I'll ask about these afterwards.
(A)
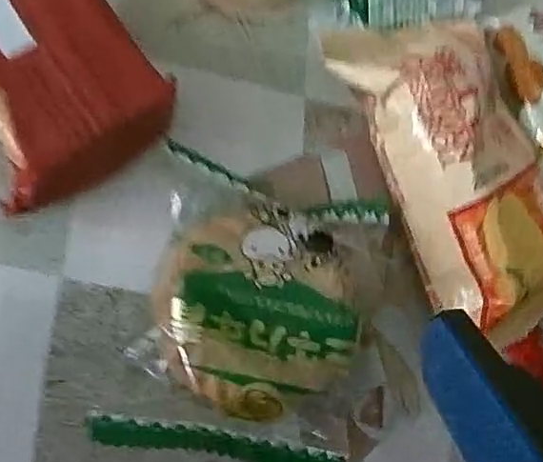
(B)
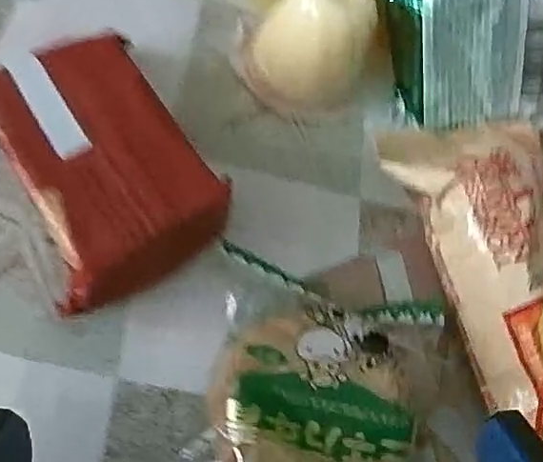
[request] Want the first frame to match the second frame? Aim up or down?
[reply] up
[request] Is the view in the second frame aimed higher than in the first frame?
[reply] yes
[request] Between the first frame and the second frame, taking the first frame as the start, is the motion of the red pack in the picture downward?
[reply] yes
